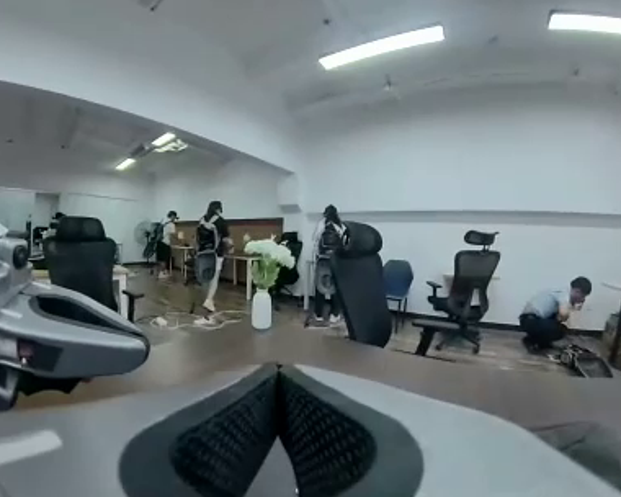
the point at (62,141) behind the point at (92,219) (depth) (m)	2.2
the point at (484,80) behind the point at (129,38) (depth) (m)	0.9
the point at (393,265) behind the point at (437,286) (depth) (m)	0.6
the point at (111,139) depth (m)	4.2
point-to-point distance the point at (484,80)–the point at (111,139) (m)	6.8
